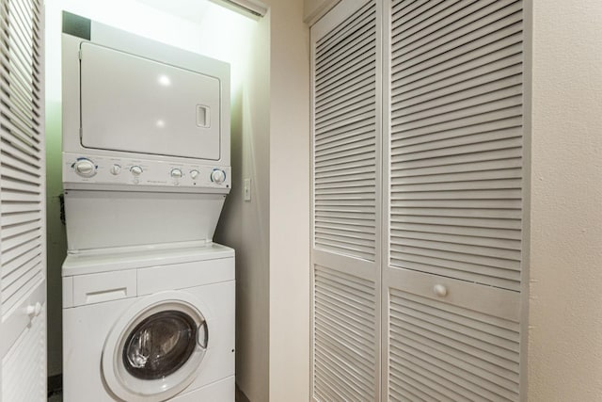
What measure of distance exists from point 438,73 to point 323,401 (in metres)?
1.76

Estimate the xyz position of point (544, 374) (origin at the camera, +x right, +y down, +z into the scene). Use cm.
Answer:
(63, 45, 72)

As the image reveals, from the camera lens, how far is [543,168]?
0.74 meters

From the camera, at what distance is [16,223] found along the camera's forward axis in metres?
0.81

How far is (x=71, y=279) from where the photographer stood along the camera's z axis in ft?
3.90

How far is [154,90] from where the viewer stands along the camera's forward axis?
1485 millimetres

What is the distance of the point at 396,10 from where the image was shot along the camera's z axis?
1.18 meters

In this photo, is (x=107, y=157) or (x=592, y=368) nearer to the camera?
(x=592, y=368)

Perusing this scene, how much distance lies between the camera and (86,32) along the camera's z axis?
4.33 ft

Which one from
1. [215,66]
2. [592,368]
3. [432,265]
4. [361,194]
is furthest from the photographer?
[215,66]

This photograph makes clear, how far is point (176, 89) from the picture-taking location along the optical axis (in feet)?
5.08

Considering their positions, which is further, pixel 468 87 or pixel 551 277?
pixel 468 87

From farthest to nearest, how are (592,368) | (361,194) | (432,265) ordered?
(361,194)
(432,265)
(592,368)

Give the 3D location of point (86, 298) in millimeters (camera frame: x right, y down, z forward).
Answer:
(-940, 428, 1222)

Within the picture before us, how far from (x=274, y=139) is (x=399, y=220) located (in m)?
0.79

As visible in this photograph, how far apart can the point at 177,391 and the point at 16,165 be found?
1.24m

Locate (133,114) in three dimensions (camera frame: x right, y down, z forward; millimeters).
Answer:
(-859, -443, 1429)

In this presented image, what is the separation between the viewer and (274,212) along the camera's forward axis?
5.03ft

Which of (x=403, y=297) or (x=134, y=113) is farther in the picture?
(x=134, y=113)

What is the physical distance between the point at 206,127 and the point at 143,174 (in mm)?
441

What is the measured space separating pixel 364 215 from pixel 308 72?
0.94 m

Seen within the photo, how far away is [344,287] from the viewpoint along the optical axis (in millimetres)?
1463

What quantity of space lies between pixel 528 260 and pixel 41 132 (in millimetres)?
1675
